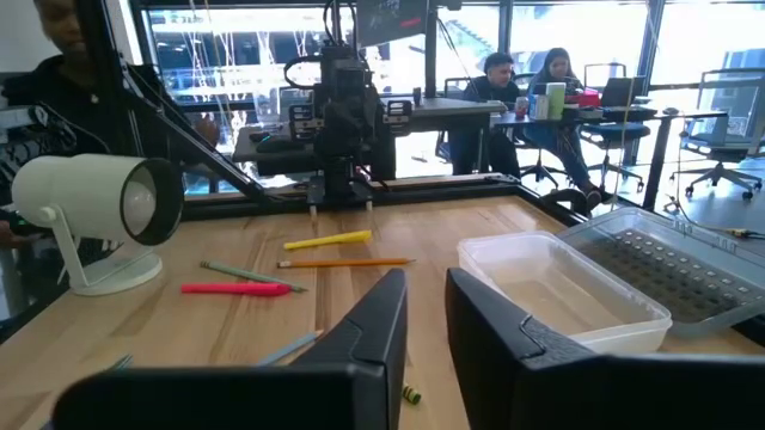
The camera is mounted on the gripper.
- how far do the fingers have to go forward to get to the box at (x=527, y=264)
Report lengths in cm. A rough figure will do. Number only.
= 36
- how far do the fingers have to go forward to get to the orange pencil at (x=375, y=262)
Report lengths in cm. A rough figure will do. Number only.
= 37
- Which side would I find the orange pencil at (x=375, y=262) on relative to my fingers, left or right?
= left
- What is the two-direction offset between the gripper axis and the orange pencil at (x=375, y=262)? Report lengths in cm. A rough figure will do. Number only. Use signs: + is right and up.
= (-3, -19)
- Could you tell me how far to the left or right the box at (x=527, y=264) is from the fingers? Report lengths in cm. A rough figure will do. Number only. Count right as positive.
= 17
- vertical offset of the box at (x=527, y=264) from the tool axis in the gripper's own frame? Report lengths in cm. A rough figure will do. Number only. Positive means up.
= -18
